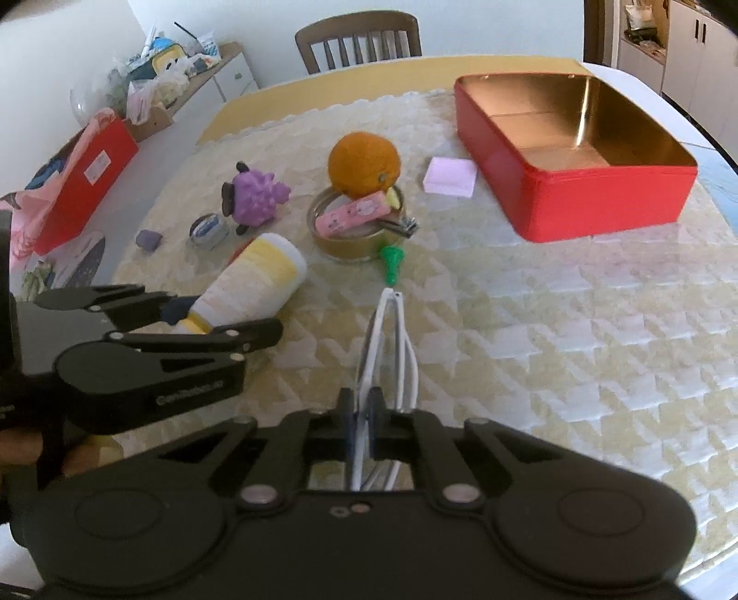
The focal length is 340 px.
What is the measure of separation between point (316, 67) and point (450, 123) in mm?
996

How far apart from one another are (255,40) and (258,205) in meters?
1.137

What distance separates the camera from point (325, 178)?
0.320 meters

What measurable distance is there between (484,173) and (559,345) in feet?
0.543

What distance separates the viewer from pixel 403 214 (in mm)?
241

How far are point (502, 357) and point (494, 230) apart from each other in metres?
0.103

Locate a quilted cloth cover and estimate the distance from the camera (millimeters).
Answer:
(553, 323), 192 millimeters

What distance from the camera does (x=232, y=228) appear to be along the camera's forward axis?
1.033 ft

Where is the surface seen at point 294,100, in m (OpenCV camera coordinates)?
(-0.105, -0.339, 0.461)

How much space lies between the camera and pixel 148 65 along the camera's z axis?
0.669 meters

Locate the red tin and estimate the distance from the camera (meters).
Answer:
(599, 203), 0.189 meters

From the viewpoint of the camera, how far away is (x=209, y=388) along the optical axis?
0.135m

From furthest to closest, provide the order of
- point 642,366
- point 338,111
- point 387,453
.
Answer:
point 338,111, point 642,366, point 387,453

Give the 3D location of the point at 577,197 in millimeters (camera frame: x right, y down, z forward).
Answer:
(145, -78, 187)

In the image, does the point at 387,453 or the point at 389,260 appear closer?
the point at 387,453

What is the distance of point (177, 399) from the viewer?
121 millimetres

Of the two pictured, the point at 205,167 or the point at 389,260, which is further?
the point at 205,167

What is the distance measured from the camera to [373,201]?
21.6 centimetres

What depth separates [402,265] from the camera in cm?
24.2
